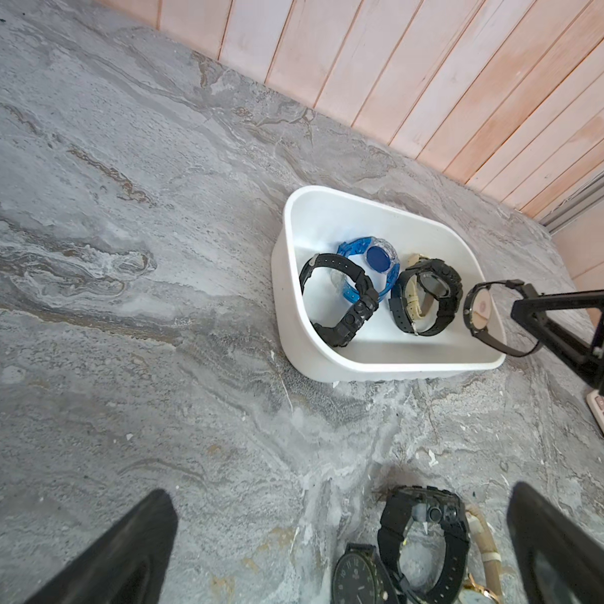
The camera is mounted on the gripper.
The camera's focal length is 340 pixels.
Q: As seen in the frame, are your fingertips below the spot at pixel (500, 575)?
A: no
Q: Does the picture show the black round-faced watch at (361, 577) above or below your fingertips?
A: below
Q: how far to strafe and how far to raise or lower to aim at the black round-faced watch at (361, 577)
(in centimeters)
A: right 1.3 and down 15.4
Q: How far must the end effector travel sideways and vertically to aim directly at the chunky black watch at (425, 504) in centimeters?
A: right 6.0 and down 13.6
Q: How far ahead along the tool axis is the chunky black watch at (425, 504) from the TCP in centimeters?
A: 9.3
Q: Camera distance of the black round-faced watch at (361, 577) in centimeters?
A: 21.7
